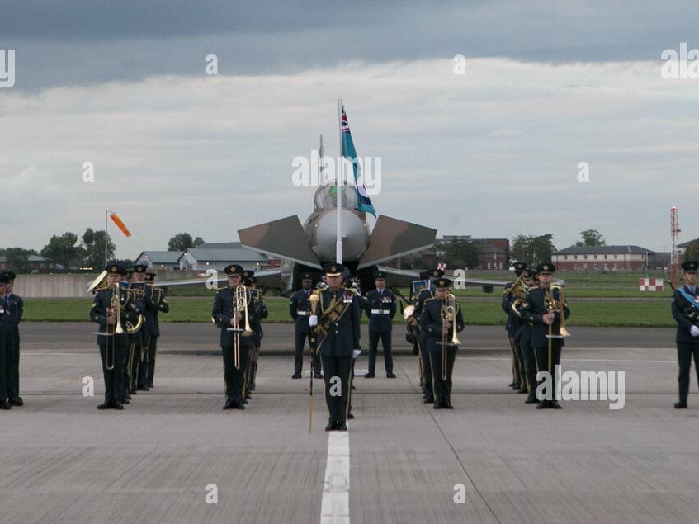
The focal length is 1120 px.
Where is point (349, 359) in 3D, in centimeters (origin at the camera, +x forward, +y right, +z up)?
(1195, 0, -104)

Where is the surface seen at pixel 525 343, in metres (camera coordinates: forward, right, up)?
(14.79, 2.31, -1.07)

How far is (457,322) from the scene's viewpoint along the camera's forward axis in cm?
1403

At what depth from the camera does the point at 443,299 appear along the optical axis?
13948 mm

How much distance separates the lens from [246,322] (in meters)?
13.9

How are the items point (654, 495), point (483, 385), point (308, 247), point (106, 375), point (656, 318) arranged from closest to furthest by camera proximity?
point (654, 495) < point (106, 375) < point (483, 385) < point (308, 247) < point (656, 318)

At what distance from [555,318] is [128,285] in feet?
17.8

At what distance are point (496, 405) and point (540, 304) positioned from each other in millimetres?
1387

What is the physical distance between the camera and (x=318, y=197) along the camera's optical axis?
23.5m

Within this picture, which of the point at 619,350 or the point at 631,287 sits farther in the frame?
the point at 631,287

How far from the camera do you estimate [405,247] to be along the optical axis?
75.3ft

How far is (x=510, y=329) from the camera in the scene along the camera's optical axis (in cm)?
1609

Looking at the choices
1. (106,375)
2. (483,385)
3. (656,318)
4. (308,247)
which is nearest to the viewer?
(106,375)

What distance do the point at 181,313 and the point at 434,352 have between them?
28.8 m

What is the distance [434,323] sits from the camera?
1383cm

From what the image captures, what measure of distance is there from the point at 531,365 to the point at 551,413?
47.6 inches

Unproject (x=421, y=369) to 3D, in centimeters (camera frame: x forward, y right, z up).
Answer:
(1521, 97, -145)

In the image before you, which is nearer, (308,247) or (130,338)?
(130,338)

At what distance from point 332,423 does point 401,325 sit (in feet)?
84.5

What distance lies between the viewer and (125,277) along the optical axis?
15.0 metres

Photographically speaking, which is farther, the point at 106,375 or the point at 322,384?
the point at 322,384

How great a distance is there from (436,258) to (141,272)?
34915mm

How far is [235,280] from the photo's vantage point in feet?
46.4
